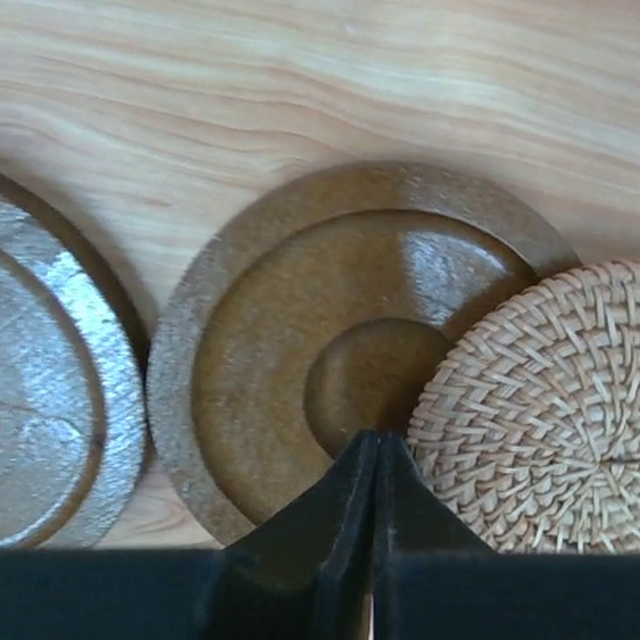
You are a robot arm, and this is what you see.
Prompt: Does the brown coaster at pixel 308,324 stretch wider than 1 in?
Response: yep

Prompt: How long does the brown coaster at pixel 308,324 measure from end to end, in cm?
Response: approx. 9.5 cm

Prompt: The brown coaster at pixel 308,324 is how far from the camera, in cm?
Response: approx. 13.8 cm

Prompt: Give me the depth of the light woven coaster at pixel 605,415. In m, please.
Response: approx. 0.139 m

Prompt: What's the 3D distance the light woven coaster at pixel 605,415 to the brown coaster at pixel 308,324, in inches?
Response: approx. 2.7 in

